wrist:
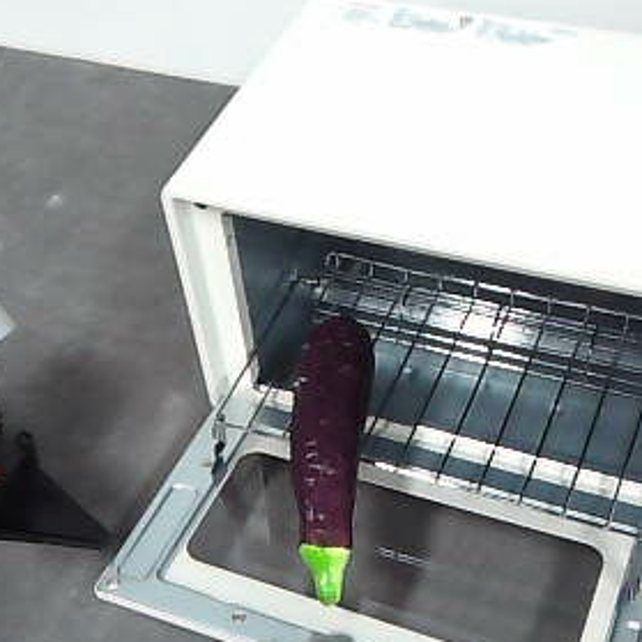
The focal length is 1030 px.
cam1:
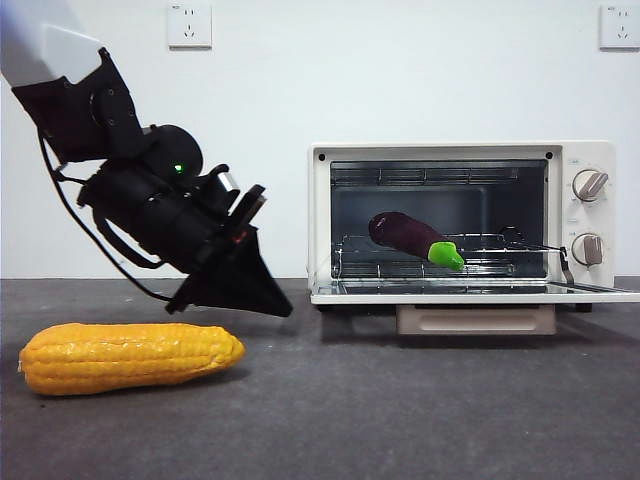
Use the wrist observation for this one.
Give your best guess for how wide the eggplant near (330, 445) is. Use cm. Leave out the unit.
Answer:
3.6
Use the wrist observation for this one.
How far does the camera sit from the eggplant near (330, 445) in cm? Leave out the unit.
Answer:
55.7
